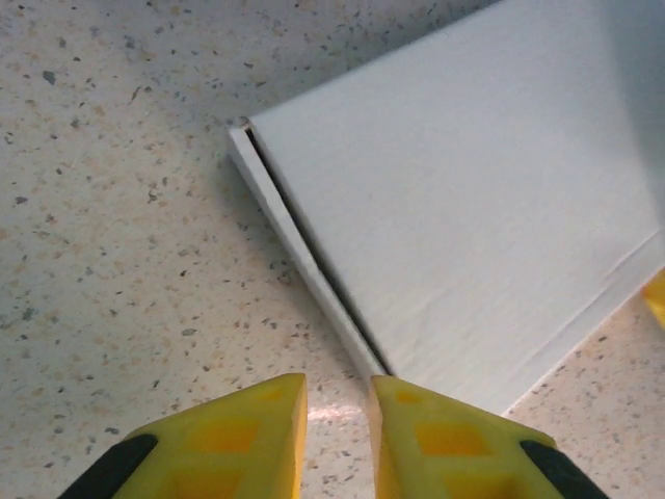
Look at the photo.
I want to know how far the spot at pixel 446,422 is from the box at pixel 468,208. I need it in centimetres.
It's about 8.5 centimetres.
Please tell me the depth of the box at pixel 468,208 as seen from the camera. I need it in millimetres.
Roughly 138 millimetres.
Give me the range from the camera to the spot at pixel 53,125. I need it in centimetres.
It's roughly 12.7 centimetres from the lens.
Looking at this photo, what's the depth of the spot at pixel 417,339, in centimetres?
Somewhere near 13.1 centimetres.
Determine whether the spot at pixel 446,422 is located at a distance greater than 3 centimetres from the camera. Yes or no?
yes
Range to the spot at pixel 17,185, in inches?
Somewhere near 4.8 inches.
